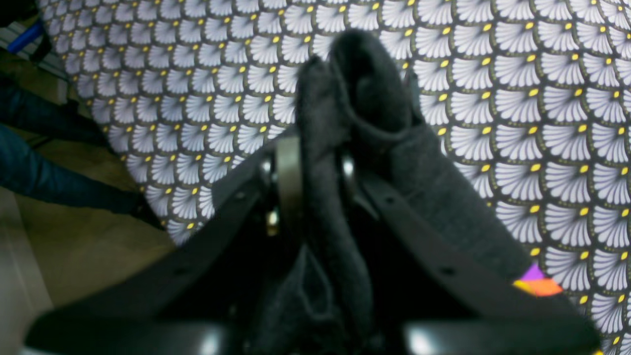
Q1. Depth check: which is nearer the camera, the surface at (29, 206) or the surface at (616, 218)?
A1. The surface at (616, 218)

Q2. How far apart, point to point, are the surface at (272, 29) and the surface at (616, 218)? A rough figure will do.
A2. 276 mm

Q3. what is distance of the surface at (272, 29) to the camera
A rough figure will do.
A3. 232 mm

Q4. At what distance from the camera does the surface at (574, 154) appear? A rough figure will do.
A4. 170 mm

